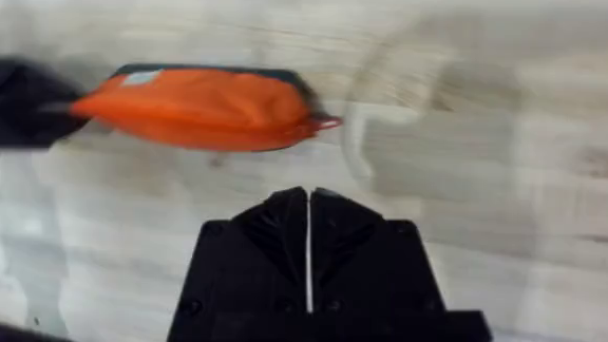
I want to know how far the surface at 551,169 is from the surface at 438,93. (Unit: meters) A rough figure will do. About 0.13 m apart.
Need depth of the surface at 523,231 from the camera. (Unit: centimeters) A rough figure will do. Roughly 38 cm.
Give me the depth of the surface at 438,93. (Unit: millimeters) 369 mm or so.
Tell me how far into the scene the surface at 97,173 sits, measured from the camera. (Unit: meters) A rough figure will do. Estimated at 0.48 m.
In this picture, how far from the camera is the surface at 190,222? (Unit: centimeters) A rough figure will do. Estimated at 47 cm.
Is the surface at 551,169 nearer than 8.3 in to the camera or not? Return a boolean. false
